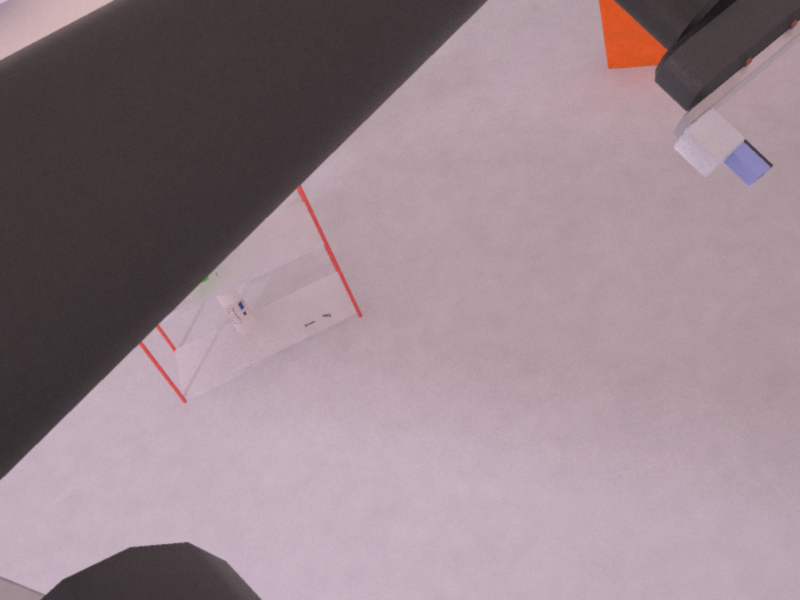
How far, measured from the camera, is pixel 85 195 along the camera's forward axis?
6.36 inches

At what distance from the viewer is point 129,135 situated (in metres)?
0.172

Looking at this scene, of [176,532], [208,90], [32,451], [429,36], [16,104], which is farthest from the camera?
[32,451]

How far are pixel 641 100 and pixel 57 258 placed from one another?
2.583 meters

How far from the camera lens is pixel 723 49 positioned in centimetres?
38.8

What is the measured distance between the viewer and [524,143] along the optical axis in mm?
2527

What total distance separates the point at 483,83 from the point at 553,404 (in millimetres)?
1617

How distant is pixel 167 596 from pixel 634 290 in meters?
1.789

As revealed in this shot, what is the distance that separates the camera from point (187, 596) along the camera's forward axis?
0.232 meters

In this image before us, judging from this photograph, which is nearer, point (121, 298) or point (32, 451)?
point (121, 298)

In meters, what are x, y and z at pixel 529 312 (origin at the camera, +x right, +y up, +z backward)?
(0.333, -0.032, -1.945)

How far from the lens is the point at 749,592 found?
4.251 feet

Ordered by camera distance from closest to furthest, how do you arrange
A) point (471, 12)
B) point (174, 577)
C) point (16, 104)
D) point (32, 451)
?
point (16, 104) < point (174, 577) < point (471, 12) < point (32, 451)

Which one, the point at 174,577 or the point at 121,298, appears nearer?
the point at 121,298

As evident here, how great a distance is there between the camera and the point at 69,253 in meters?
0.157

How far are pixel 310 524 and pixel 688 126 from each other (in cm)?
145.8

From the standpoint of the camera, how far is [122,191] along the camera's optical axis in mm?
168

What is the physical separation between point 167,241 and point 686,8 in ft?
1.066

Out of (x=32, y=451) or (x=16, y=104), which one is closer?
(x=16, y=104)

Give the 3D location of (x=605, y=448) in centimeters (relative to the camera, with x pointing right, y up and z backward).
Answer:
(43.1, -31.1, -158.7)

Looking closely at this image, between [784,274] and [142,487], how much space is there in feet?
5.408

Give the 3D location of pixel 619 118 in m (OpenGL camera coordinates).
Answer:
(0.714, 0.590, -2.463)

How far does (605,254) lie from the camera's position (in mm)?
2016
